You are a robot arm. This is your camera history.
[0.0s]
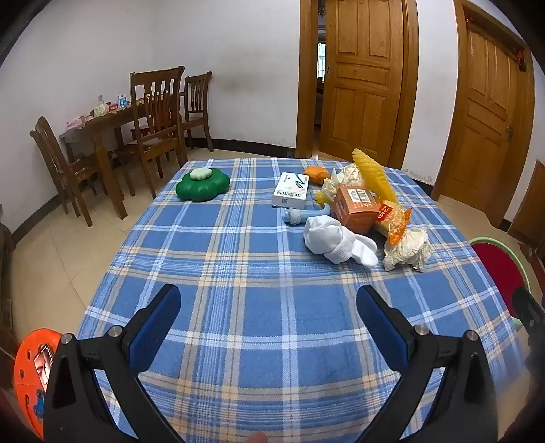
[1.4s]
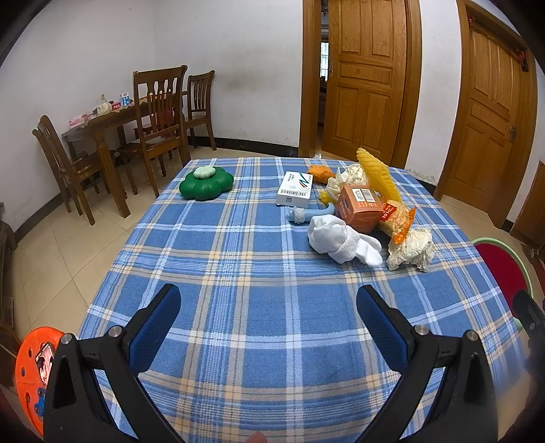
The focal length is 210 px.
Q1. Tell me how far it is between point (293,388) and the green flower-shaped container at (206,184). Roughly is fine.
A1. roughly 302 millimetres

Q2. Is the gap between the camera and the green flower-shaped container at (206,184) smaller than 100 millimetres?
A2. No

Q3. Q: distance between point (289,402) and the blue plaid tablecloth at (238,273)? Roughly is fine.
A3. 142 millimetres or so.

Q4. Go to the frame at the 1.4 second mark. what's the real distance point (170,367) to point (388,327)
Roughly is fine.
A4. Roughly 169 millimetres in a straight line.

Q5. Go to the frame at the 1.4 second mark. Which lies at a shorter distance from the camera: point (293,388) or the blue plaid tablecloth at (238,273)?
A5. Point (293,388) is closest.

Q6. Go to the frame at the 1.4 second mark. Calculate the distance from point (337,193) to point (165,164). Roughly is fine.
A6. Looks like 2140 millimetres.

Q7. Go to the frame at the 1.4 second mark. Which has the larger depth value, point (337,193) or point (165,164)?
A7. point (165,164)

